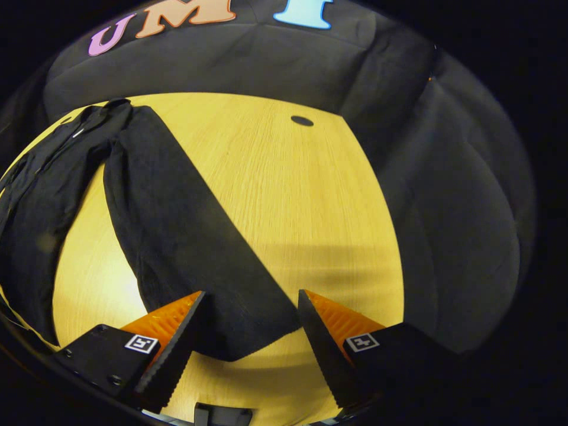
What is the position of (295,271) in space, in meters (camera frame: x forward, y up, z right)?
(0.189, -0.066, 0.013)

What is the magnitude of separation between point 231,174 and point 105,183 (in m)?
0.188

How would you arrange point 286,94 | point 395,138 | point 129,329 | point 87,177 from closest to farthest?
point 129,329
point 87,177
point 286,94
point 395,138

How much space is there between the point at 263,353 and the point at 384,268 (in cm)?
18.8

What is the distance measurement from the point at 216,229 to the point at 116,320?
15.7 cm

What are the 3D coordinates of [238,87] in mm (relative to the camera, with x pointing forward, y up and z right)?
(502, 467, -119)

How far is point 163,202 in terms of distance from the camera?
0.644 ft

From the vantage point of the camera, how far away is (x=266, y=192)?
243 millimetres

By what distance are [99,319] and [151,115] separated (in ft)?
1.467

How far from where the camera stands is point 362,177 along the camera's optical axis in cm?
33.1

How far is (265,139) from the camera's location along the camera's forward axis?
32.0 cm

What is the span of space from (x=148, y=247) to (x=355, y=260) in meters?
0.231

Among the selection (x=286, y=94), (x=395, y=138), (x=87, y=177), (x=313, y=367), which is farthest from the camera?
(x=395, y=138)

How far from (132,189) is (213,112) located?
29.0cm

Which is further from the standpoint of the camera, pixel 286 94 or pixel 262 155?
pixel 286 94

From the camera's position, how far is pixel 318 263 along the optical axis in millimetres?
202

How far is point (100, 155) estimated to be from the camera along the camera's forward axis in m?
0.209

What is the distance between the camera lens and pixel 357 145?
0.419 metres

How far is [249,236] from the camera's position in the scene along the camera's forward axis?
0.655 feet

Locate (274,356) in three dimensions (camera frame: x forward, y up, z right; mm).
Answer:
(131, -145, -1)

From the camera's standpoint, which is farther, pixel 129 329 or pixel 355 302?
pixel 355 302

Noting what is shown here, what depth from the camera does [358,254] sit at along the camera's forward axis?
0.741 feet

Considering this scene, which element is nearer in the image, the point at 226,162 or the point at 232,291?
the point at 232,291
